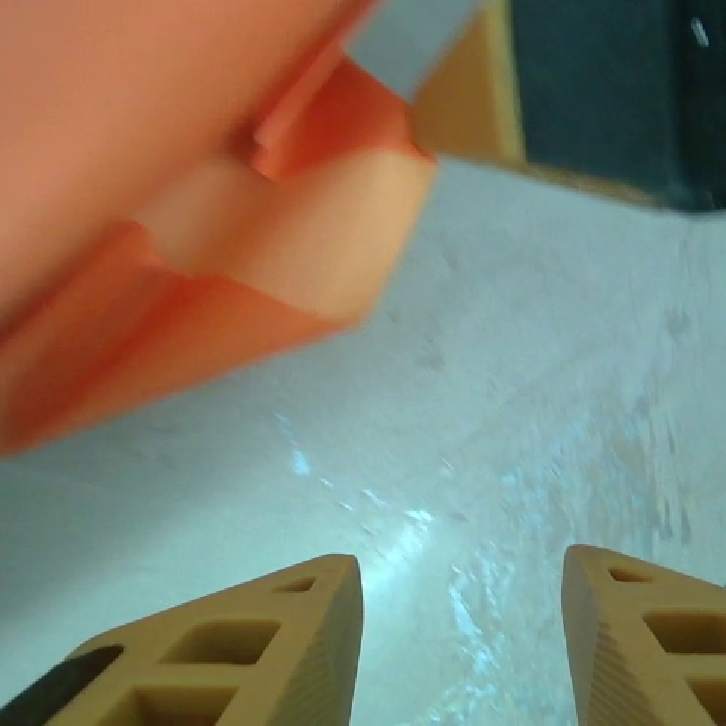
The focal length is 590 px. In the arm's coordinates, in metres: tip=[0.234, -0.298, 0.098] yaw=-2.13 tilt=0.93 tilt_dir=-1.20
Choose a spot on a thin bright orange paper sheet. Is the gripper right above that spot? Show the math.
Thin bright orange paper sheet: pixel (201, 188)
Going straight down, the gripper lands at: (262, 545)
Offset right in the image ≈ -0.030 m
Offset up in the image ≈ 0.089 m
Image right, in the arm's axes = (cos(yaw), sin(yaw)) = (cos(-2.13), sin(-2.13)) = (-0.531, -0.848)
Image up, in the arm's axes = (-sin(yaw), cos(yaw)) = (0.848, -0.531)
Move = offset right × image right + offset up × image up = -0.030 × (-0.531, -0.848) + 0.089 × (0.848, -0.531) = (0.091, -0.022) m
Goal = tip + move = (0.234, -0.298) + (0.091, -0.022) = (0.325, -0.320) m
Distance to move = √(0.091² + (-0.022)²) = 0.094 m
Lined up (within 0.02 m)? 0.094 ≥ 0.02, so no
